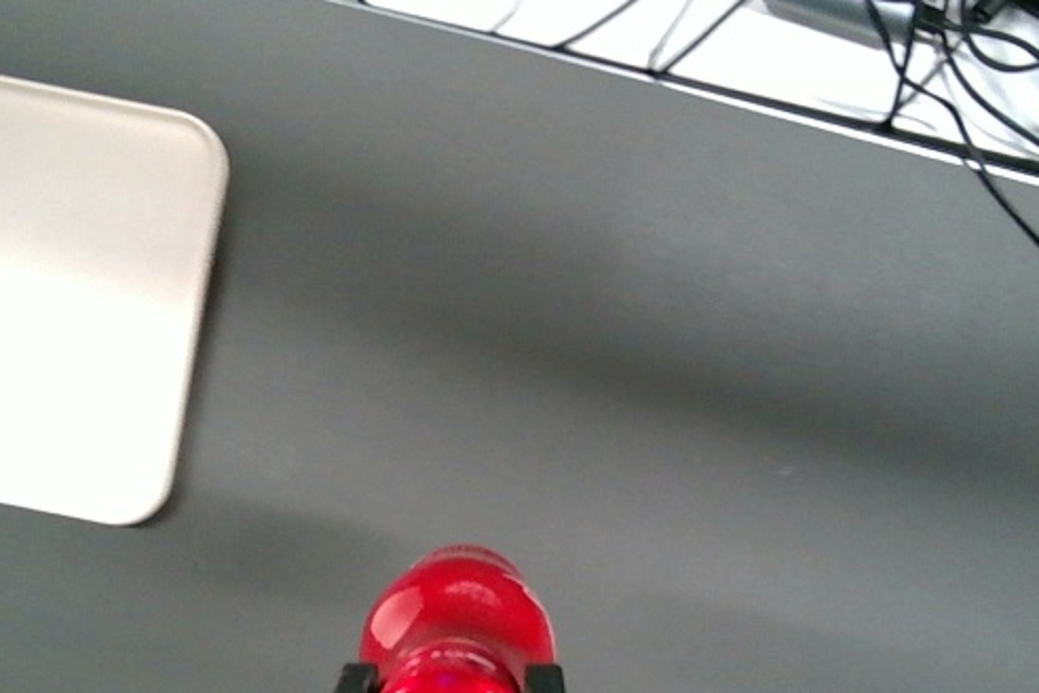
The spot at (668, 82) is 0.000 metres above the table.
